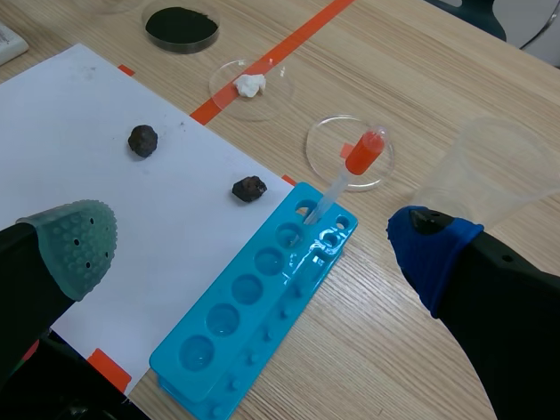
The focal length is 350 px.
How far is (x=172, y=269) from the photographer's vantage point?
0.931 ft

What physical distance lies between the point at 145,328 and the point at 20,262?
203 mm

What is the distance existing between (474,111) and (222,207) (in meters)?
0.316

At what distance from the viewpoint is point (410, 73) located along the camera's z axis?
16.60 inches

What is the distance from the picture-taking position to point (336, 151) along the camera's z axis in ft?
1.167

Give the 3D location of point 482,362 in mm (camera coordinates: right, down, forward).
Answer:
(47, 35, 79)

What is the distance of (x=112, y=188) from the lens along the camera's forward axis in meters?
0.311

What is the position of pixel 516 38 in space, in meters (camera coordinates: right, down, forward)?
(0.727, -0.527, 1.040)

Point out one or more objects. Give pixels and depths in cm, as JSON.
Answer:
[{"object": "red-bulbed dropper", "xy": [352, 171], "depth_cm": 18.0}, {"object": "blue rack", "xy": [255, 335], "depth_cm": 20.8}]

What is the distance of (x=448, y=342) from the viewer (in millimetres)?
281

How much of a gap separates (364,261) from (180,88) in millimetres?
260

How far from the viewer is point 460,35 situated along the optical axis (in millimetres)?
466

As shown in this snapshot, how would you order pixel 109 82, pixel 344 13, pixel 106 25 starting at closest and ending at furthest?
1. pixel 109 82
2. pixel 106 25
3. pixel 344 13

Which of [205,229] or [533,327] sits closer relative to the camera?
[533,327]

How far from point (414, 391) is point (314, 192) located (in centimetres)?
17.1

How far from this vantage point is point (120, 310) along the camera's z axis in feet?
0.871

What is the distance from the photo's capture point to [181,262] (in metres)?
0.287

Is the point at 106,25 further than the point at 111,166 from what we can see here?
Yes
